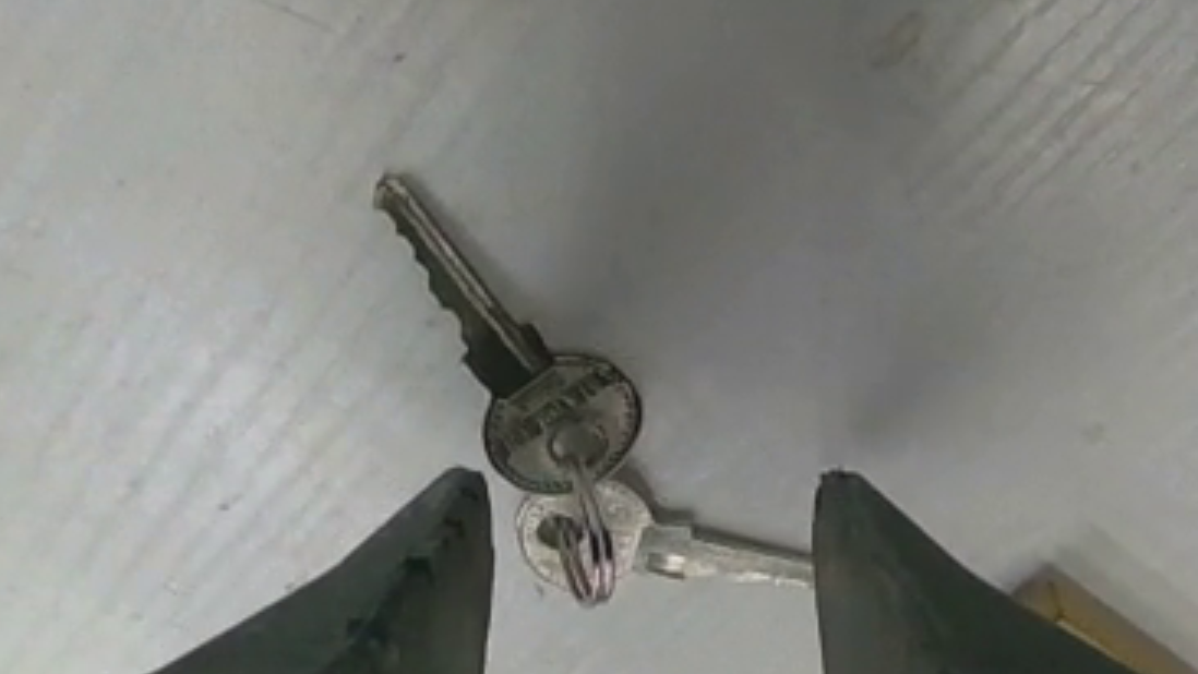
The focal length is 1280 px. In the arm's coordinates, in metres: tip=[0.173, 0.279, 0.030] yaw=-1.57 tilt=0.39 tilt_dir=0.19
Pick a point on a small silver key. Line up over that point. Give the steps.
Small silver key: at (672, 548)
Going straight down, the gripper lands at: (661, 440)
Error right in the picture ≈ 0.001 m
Error up in the picture ≈ -0.017 m
Picture right, in the arm's axes = (cos(yaw), sin(yaw)) = (cos(-1.57), sin(-1.57)) = (0.001, -1.000)
Picture up, in the arm's axes = (-sin(yaw), cos(yaw)) = (1.000, 0.001)
Move = error right * picture right + error up * picture up = 0.001 * (0.001, -1.000) + (-0.017) * (1.000, 0.001) = (-0.017, -0.001) m
Goal = tip + move = (0.173, 0.279) + (-0.017, -0.001) = (0.156, 0.278) m
Length of the move = sqrt((-0.017)^2 + (-0.001)^2) = 0.017 m
Already lined up (within 0.02 m)? 0.017 < 0.02, so yes
